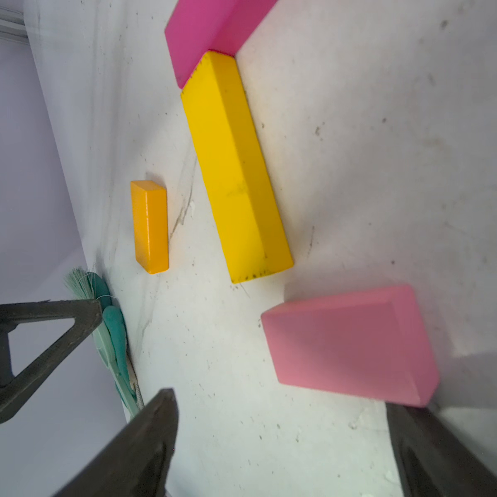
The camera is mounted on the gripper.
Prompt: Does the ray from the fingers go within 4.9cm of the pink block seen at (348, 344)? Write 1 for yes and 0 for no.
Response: 1

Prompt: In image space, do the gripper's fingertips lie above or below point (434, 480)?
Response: above

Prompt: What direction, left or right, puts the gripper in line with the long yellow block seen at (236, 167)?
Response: left

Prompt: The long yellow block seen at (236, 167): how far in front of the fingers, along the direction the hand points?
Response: 5.4cm

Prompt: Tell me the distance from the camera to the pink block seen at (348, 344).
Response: 9.0cm

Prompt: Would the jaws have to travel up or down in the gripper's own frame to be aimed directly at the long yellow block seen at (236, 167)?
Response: up

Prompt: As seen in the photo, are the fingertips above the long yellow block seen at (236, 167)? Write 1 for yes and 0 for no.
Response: 0

